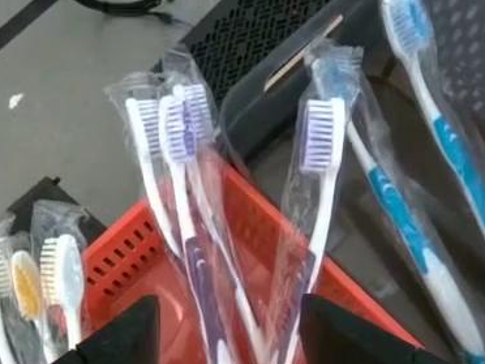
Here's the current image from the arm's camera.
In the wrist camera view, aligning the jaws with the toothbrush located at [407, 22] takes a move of 9.3 cm to the right and 8.2 cm up.
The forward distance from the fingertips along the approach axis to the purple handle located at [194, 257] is 7.8 cm.
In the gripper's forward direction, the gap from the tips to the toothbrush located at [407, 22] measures 12.5 cm.
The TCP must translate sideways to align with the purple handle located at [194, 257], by 0.8 cm to the left.
